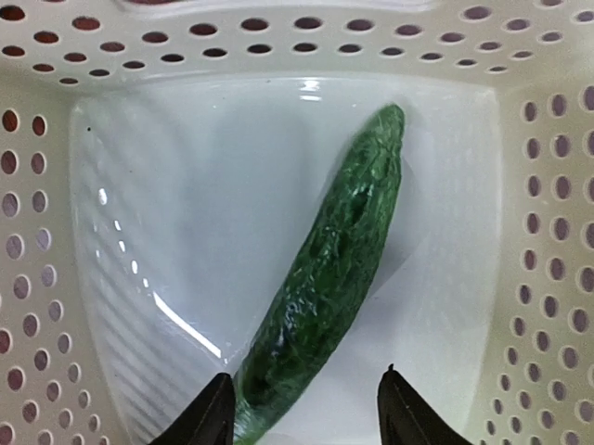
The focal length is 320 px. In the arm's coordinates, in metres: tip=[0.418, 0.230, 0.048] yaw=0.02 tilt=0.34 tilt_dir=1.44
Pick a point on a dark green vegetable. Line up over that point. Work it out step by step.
Dark green vegetable: at (334, 260)
Spot straight below the gripper: (305, 374)
Gap right in the image ≈ 0.011 m
Gap up in the image ≈ 0.041 m
Image right, in the arm's axes = (cos(yaw), sin(yaw)) = (cos(0.02), sin(0.02)) = (1.000, 0.020)
Image up, in the arm's axes = (-sin(yaw), cos(yaw)) = (-0.020, 1.000)
Move = gap right × image right + gap up × image up = 0.011 × (1.000, 0.020) + 0.041 × (-0.020, 1.000) = (0.010, 0.041) m
Goal = tip + move = (0.418, 0.230) + (0.010, 0.041) = (0.428, 0.271) m
Distance to move = √(0.010² + 0.041²) = 0.042 m
Lined up before the move (within 0.02 m)? 0.042 ≥ 0.02, so no
